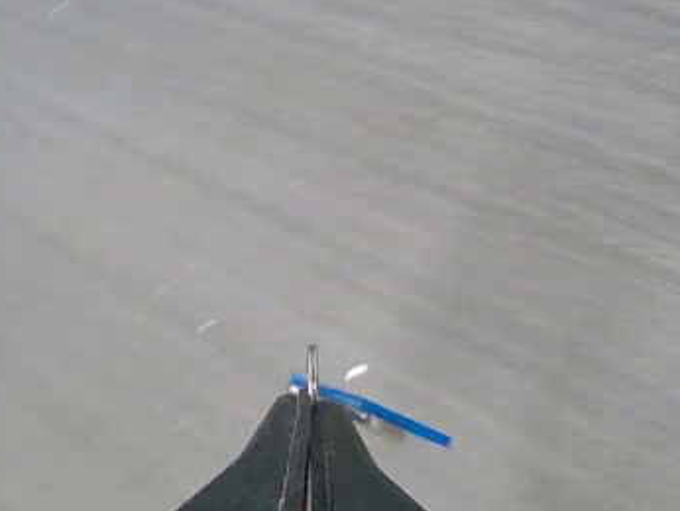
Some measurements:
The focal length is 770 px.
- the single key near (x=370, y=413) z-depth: 313 mm
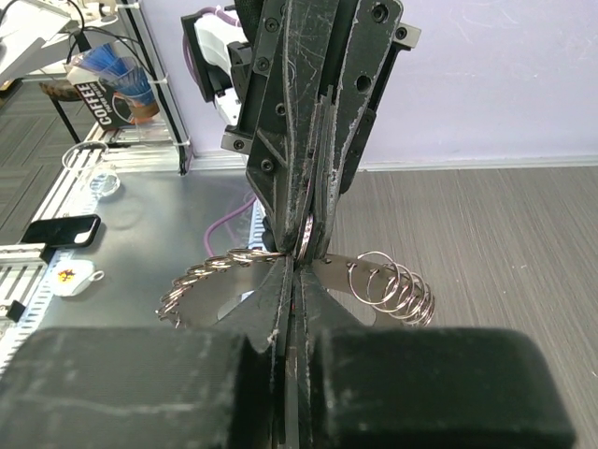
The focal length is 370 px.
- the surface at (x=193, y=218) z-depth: 725 mm
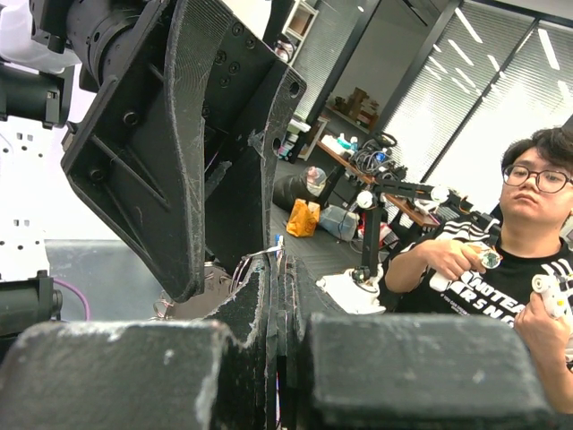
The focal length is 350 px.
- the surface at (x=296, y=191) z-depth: 3406 mm
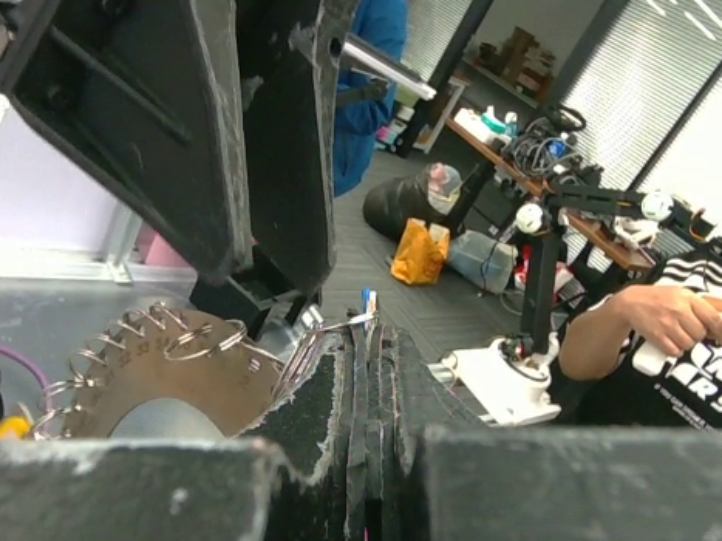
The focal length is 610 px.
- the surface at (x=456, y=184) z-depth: 3398 mm
